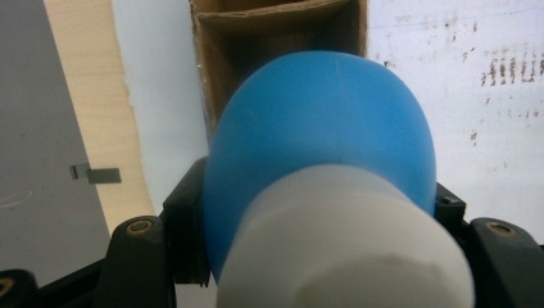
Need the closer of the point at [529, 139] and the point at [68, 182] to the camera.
the point at [529, 139]
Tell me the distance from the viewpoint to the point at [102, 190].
0.389 metres
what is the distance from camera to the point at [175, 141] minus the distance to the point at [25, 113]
-0.666 metres
